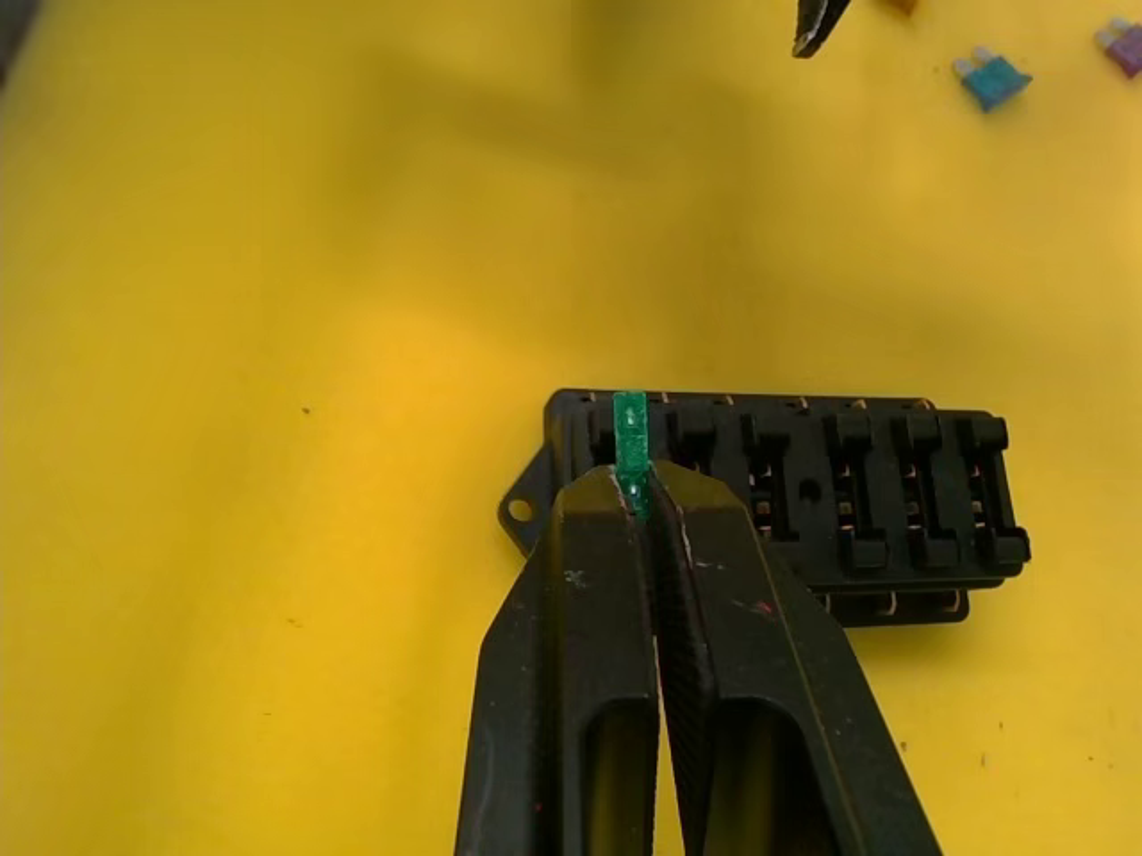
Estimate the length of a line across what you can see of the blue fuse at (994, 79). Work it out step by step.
Physical size ≈ 1.7 cm
Edge pixels: (974, 54), (1010, 98)
Size in pixels = √((1010 − 974)² + (98 − 54)²) = 57 px
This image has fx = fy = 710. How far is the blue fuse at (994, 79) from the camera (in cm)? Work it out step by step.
Distance = focal length × physical size / size in pixels = 710 × 1.7 / 57 = 21.2 cm
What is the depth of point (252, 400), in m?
0.139
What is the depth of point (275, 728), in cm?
12.4
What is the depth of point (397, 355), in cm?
14.7
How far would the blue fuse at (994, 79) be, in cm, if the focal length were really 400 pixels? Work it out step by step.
Distance = focal length × physical size / size in pixels = 400 × 1.7 / 57 = 11.9 cm
